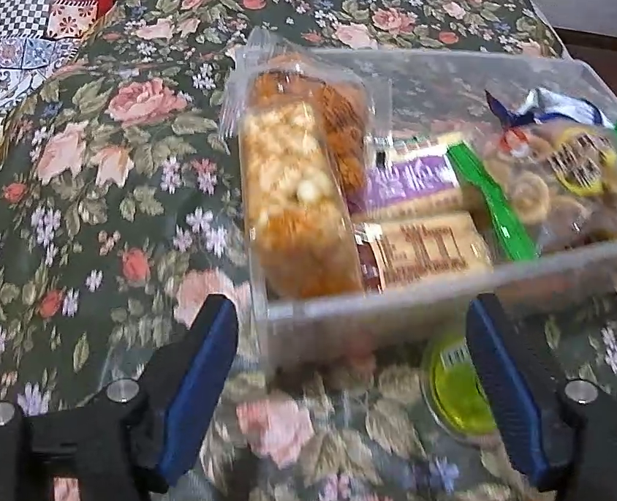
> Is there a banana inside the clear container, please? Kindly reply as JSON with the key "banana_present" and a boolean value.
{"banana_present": false}
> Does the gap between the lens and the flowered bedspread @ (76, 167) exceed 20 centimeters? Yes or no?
yes
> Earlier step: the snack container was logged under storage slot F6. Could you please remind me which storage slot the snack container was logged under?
Slot F6
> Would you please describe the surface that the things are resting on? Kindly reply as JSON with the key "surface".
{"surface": "a dark green cloth with a floral pattern"}
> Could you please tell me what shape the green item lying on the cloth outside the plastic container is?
Round
